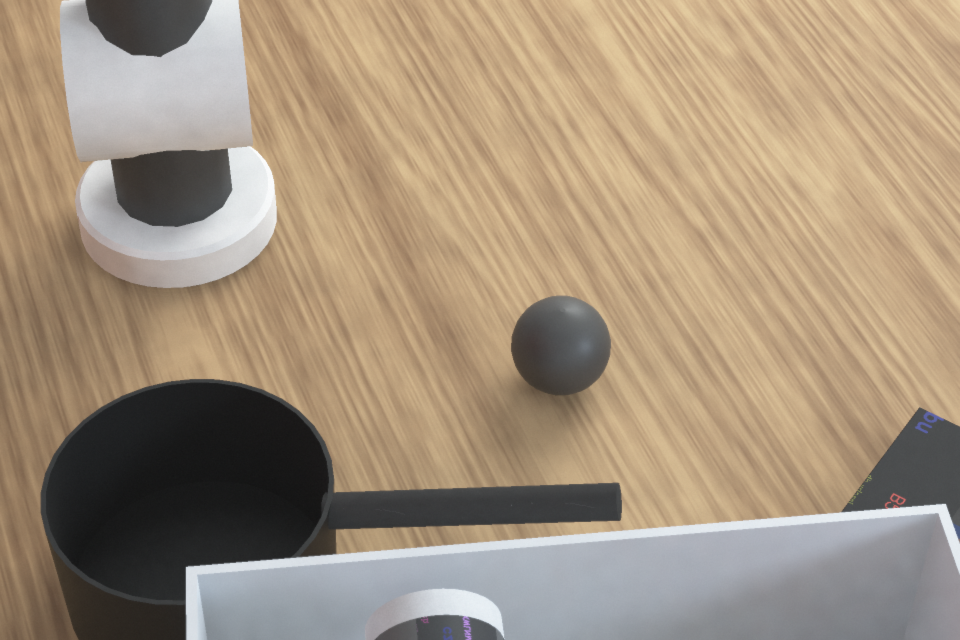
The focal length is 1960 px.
1. How much distance separates the camera from the ball at <561, 345>?
4.2 feet
2. How much distance separates the camera from the pot at <228, 501>?
4.1 feet
3. How much distance separates the camera from point <359, 422>?
4.3 feet
4. How much distance separates the camera from point <288, 442>?
4.0 feet
5. How much distance separates the camera from point <137, 539>?
4.0 feet
6. How much distance separates the camera from point <368, 330>?
4.5 feet
7. Please report the distance between the lens and point <488, 129>.
5.0 feet
